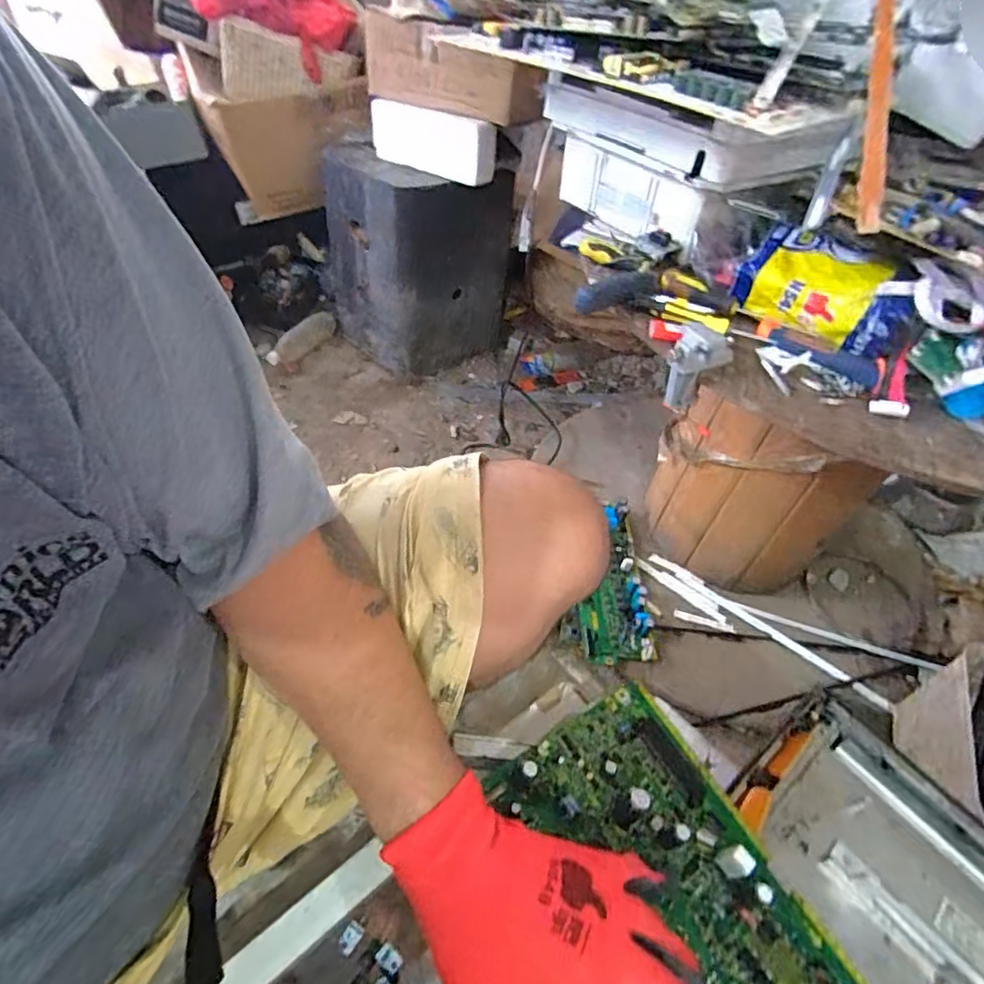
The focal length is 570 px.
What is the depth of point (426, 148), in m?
1.024
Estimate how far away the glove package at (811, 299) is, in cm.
55.8
